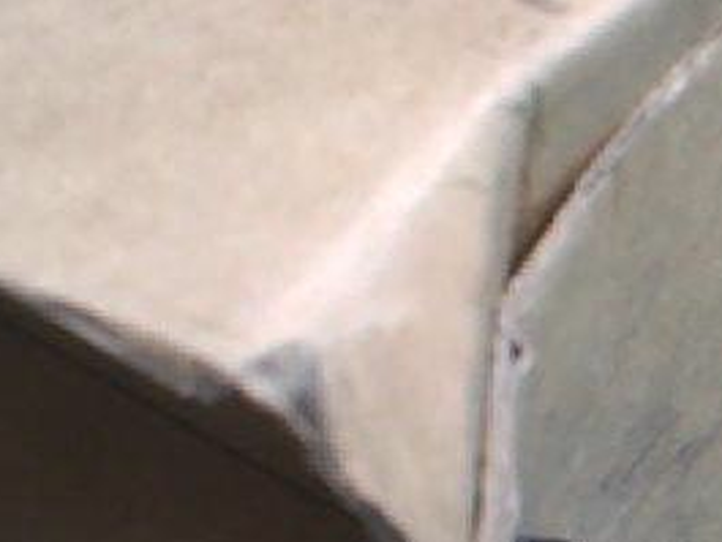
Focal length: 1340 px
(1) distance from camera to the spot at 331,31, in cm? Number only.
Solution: 11.1
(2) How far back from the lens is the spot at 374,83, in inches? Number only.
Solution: 4.1
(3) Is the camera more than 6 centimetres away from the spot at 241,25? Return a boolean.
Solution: True
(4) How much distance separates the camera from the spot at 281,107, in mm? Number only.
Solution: 101
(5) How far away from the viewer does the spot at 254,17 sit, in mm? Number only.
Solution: 113
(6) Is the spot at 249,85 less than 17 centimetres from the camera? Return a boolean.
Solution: True
